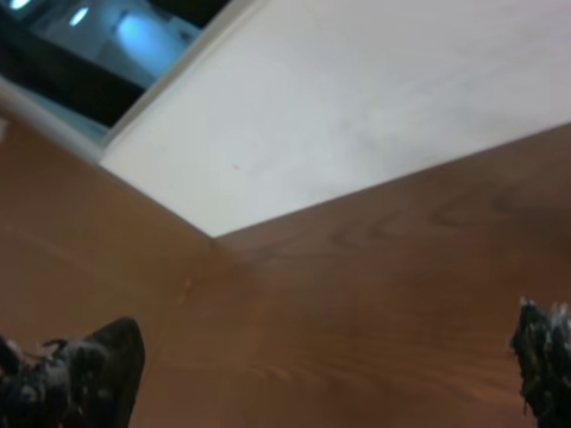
quick q: pixel 37,377 under 4 in from the cam?
yes
Which is farther out, pixel 381,386 or pixel 159,45?
pixel 159,45
quick q: pixel 120,283 farther from cam than pixel 374,325?
yes
What is the direct line distance between pixel 159,45 and pixel 422,90 (inches)?
18.1 in
How far away does pixel 421,120 sit from the point where this was shot (inches)?
22.0 in
Is pixel 422,90 less than 40 in from the camera?
yes
